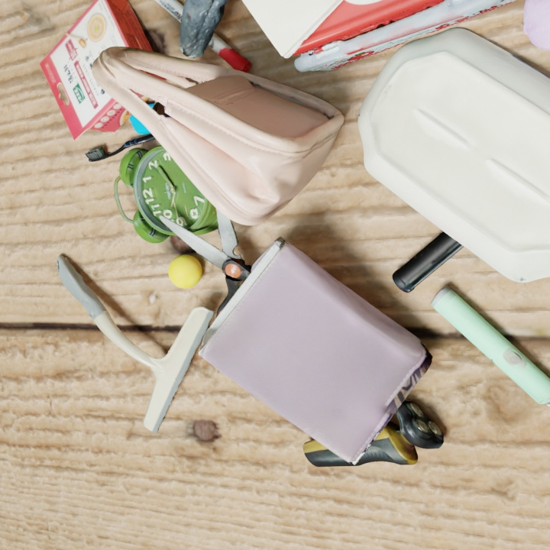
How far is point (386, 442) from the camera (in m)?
0.746
